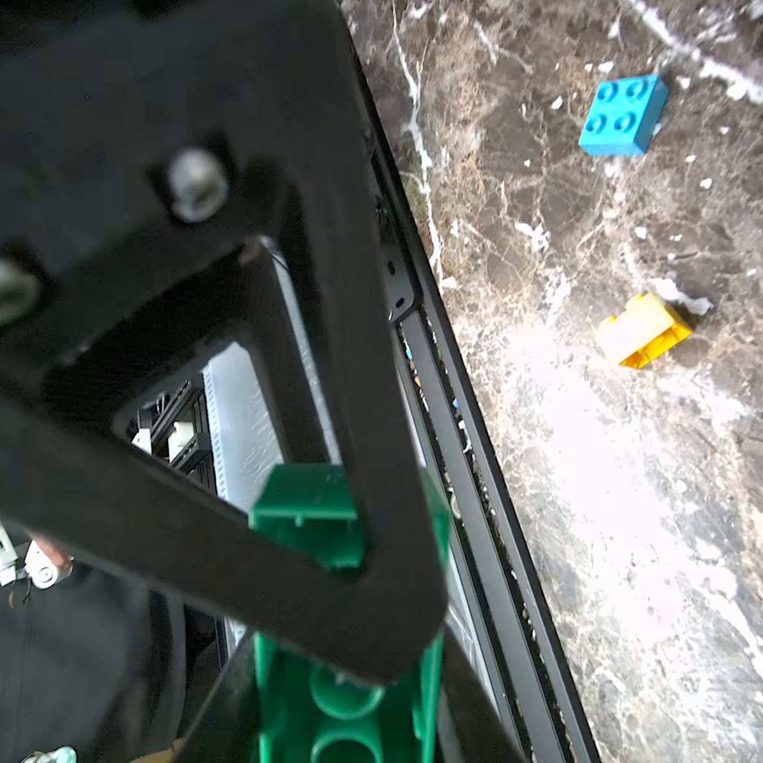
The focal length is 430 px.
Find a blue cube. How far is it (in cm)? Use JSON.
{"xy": [629, 102], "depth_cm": 23.8}
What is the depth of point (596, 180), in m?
0.27
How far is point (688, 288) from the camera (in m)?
0.23
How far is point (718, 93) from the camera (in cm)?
22.3
